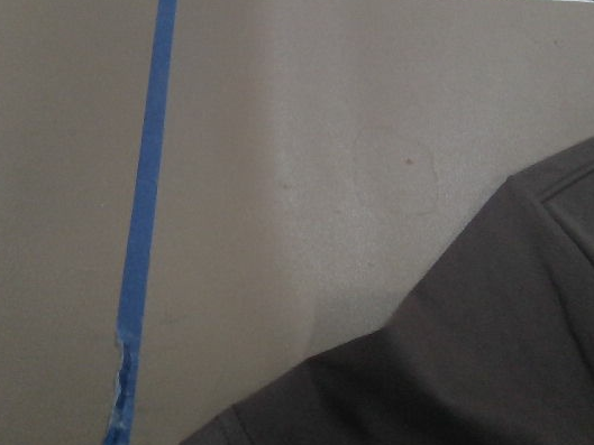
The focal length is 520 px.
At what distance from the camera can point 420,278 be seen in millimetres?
221

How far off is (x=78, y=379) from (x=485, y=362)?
15.5cm

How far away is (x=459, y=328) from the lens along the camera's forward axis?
211mm

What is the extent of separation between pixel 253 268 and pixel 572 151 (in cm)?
16.8

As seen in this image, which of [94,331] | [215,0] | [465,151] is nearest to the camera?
[94,331]

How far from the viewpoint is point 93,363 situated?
0.627ft

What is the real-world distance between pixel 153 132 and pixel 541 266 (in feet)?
0.60

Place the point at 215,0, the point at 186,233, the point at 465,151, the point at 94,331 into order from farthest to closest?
1. the point at 215,0
2. the point at 465,151
3. the point at 186,233
4. the point at 94,331

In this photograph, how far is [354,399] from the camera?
0.634ft

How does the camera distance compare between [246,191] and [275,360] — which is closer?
[275,360]

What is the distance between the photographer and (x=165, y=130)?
9.63 inches

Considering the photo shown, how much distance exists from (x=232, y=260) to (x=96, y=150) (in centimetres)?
8.4

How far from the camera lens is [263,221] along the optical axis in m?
0.23

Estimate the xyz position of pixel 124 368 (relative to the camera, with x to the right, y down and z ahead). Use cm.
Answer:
(-6.4, 5.4, 19.2)

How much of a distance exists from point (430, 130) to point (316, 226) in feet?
0.26

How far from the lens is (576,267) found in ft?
0.76

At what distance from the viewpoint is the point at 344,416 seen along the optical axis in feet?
0.62

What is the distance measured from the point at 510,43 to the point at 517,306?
0.511 ft

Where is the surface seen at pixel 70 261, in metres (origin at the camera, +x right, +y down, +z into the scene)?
(-0.093, 0.016, 0.209)

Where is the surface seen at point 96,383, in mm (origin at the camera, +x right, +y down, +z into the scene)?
(-74, 59, 188)

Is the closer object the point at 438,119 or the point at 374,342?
the point at 374,342

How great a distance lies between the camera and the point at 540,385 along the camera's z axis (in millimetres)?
204

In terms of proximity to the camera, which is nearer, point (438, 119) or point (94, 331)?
point (94, 331)
